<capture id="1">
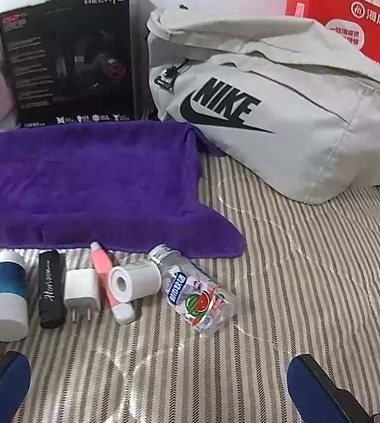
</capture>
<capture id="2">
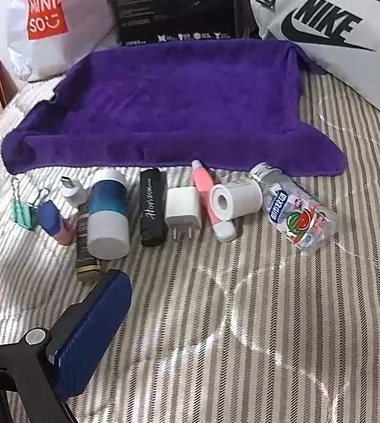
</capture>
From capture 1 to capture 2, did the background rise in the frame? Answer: Yes.
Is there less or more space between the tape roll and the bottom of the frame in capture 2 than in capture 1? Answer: More.
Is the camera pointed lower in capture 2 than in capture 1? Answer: Yes.
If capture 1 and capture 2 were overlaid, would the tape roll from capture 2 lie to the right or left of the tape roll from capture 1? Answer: Right.
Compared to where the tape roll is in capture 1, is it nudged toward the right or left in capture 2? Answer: Right.
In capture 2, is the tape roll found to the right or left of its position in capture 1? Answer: Right.
